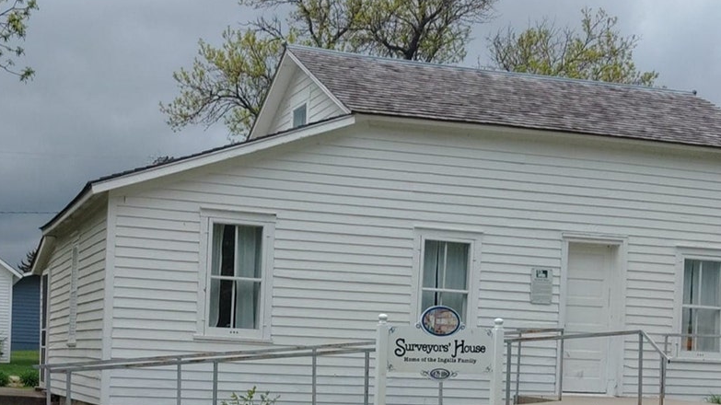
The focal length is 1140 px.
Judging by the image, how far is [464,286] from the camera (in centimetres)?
1601

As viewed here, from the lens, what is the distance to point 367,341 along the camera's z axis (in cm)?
1477

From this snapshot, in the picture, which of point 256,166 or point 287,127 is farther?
point 287,127

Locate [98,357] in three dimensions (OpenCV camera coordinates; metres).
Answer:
(-3.47, 2.06, 14.90)

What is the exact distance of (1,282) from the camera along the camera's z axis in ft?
138

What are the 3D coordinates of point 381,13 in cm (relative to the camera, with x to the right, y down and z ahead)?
(65, -591, 3573)

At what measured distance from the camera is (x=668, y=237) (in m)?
16.9

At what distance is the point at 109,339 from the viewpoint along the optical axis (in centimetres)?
1428

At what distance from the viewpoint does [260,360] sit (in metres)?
15.0

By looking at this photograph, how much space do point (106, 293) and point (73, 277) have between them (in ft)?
11.6

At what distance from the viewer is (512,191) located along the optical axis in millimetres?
16198

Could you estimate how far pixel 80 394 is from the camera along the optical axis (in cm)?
1610

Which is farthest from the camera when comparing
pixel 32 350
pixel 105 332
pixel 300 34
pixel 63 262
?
pixel 32 350

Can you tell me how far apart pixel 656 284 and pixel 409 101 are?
4.51 m

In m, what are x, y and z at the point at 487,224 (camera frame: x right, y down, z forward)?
(1.78, 0.30, 16.05)

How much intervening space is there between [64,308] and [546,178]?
26.3ft

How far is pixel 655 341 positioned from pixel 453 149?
4.34m

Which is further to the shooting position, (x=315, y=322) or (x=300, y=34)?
(x=300, y=34)

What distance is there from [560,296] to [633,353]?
4.85 feet

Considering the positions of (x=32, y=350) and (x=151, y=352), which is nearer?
(x=151, y=352)

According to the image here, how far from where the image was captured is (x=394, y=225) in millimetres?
15633

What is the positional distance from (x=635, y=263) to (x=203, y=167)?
256 inches

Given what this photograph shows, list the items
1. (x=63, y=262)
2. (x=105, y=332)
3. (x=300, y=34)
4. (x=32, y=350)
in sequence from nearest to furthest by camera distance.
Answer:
(x=105, y=332) < (x=63, y=262) < (x=300, y=34) < (x=32, y=350)
